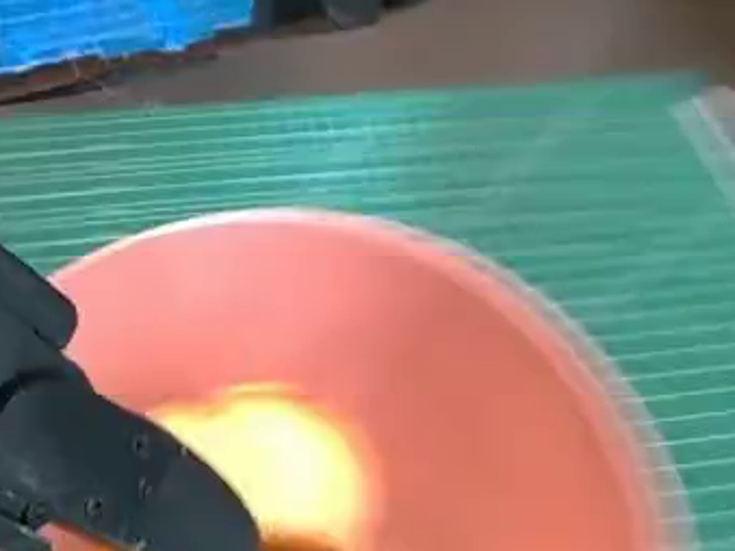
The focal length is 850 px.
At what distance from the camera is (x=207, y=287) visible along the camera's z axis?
0.897 feet

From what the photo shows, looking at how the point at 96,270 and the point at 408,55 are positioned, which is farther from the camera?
the point at 408,55

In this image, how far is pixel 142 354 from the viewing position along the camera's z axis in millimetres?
273

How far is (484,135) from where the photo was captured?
0.455 m

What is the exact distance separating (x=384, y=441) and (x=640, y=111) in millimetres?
275

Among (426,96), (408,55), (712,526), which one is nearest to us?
(712,526)

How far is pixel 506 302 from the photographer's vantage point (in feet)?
0.875

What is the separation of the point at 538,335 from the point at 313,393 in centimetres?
8.4

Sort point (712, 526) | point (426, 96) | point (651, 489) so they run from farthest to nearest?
point (426, 96), point (712, 526), point (651, 489)

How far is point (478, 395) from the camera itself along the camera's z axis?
282 millimetres

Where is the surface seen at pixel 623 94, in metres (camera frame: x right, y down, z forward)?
(0.143, -0.103, 0.493)

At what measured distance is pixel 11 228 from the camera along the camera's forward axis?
0.372 m

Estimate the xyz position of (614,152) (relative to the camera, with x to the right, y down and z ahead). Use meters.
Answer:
(0.128, -0.065, 0.461)

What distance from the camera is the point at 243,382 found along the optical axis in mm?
298

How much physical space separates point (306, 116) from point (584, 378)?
24.0 cm

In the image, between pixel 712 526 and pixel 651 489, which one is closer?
pixel 651 489

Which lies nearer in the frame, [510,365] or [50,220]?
[510,365]

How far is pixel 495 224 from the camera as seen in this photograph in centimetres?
41.9

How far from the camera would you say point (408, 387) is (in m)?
0.296

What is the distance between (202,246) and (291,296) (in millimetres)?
37

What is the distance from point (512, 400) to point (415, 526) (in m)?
0.061

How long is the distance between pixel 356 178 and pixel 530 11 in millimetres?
1433

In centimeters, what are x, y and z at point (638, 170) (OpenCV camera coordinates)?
(13.8, -5.5, 45.5)
